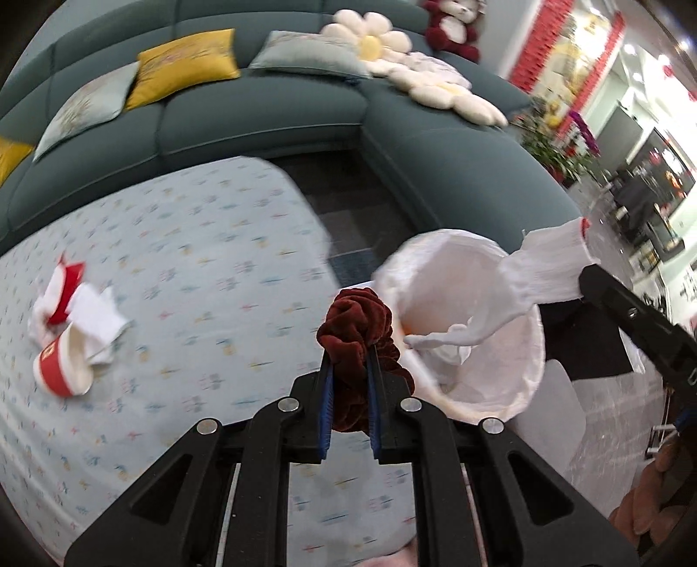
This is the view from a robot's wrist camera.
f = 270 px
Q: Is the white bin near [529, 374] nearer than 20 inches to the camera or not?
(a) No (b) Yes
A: b
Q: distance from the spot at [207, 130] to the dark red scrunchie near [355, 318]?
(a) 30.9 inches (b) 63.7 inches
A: a
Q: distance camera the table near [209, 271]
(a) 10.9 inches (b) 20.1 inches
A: a
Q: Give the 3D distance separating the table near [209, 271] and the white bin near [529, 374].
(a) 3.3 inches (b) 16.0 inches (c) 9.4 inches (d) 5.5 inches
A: b
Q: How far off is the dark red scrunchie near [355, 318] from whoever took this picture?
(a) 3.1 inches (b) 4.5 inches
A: b
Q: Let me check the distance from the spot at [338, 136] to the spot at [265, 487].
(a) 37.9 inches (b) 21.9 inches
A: a
